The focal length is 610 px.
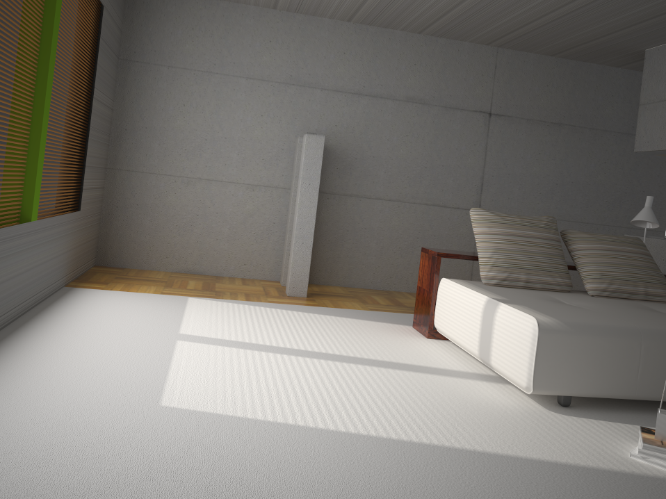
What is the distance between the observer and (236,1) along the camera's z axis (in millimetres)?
6789

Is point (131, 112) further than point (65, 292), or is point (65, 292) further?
point (131, 112)

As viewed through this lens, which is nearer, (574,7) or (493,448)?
(493,448)

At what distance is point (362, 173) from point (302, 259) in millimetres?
1559

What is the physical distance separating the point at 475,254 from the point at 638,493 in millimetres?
2785

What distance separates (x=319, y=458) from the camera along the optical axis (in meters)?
2.64

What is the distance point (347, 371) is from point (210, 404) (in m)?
1.08

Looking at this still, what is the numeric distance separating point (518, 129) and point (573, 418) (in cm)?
486

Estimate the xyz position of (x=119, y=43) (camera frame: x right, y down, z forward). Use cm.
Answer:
(-235, -227, 661)

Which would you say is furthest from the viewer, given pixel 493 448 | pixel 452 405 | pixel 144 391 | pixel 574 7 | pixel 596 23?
pixel 596 23

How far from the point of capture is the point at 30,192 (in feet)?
14.0

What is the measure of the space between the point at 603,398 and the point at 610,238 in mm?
1748

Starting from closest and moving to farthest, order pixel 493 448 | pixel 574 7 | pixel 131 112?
pixel 493 448 → pixel 574 7 → pixel 131 112

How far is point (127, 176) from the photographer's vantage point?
6.84 metres

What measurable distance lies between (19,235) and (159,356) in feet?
4.19

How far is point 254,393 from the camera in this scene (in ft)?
10.9

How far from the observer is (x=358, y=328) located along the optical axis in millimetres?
5225

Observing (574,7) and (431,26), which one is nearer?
(574,7)

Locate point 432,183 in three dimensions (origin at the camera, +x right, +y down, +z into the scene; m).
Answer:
(1.22, -0.81, 7.49)

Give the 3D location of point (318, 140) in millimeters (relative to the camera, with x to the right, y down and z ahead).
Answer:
(-146, -1115, 6227)

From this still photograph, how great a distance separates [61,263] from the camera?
531 centimetres

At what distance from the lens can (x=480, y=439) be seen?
3055 mm

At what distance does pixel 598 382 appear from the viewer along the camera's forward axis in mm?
3644
